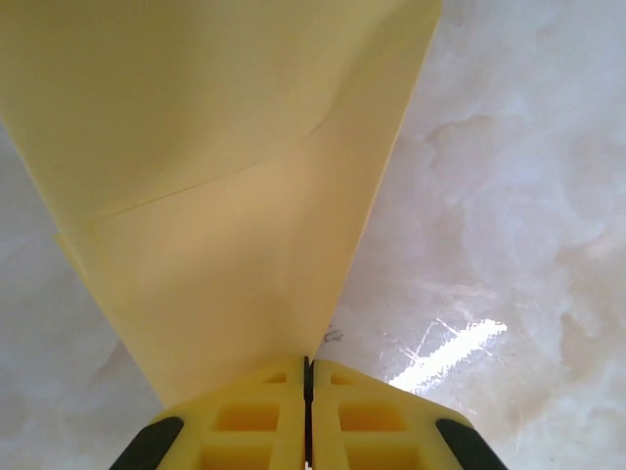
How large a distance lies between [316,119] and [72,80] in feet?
0.211

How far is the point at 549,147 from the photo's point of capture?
10.6 centimetres

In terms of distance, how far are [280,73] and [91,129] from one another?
52mm

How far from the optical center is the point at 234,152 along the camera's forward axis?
0.336 ft

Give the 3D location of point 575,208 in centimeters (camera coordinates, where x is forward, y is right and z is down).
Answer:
(10.8, 7.6, -0.9)

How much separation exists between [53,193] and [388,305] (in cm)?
9.4

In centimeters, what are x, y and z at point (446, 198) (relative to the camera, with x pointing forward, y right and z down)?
(10.5, 3.8, -1.1)

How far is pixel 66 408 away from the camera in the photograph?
0.334 feet

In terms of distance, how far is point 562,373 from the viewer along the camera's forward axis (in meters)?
0.109

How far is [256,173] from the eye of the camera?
10.3 centimetres

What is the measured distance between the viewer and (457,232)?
0.106m

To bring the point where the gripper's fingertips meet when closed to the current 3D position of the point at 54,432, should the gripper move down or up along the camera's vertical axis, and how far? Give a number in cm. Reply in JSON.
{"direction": "down", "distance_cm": 1.8}

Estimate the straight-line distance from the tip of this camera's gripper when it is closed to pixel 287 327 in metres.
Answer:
0.016

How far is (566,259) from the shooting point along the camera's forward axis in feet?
0.354

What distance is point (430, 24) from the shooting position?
0.103m

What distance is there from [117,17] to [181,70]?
21 millimetres

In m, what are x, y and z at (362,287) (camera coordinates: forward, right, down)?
(0.105, 0.015, 0.013)

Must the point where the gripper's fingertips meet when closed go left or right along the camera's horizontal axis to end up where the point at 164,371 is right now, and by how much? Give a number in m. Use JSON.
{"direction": "left", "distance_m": 0.039}

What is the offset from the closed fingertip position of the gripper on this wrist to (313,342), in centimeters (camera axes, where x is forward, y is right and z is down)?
(1.1, 0.1, -0.6)

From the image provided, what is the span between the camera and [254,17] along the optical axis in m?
0.101

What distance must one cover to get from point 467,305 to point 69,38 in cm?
12.7

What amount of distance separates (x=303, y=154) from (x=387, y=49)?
0.036 metres
